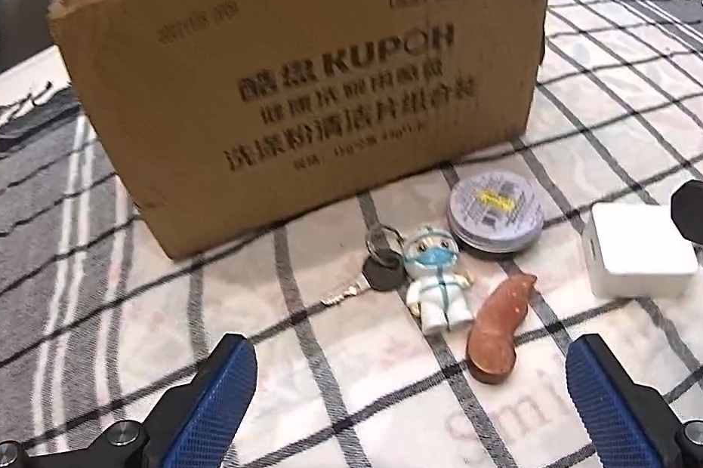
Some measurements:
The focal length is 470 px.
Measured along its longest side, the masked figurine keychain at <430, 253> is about 5 centimetres.
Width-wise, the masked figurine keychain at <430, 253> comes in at 3 centimetres.
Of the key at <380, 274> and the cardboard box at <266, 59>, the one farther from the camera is the key.
